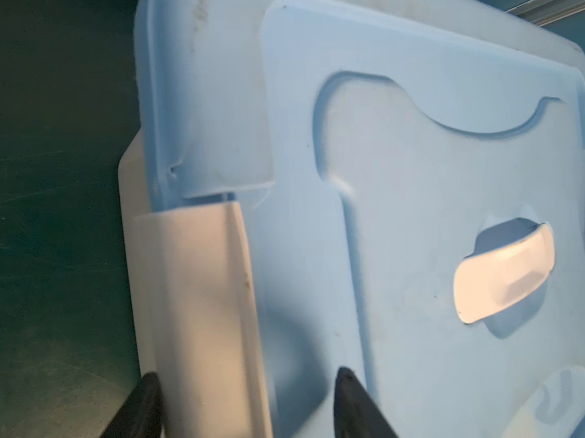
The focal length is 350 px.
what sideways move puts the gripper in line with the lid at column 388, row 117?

Right by 5.2 cm.

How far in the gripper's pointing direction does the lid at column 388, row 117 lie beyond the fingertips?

Approximately 5.9 cm.

